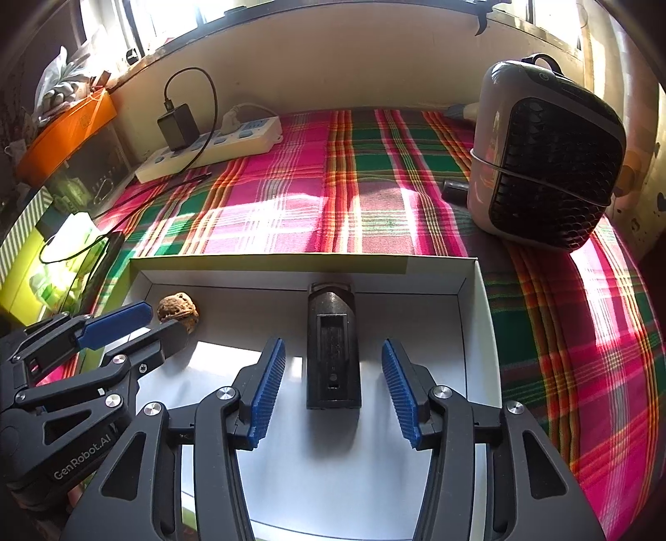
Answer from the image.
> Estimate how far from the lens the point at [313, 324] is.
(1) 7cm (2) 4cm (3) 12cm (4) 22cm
3
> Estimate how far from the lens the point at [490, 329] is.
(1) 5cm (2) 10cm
2
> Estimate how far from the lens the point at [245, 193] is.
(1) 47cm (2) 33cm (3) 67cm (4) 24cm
4
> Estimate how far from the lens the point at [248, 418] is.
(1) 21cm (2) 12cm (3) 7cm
3
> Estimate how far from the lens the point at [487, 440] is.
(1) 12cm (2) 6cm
2
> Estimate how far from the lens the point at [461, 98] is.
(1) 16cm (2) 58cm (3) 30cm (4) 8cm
3
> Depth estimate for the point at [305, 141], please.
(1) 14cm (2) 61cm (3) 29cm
3
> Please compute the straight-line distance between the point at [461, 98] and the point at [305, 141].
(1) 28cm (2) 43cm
1
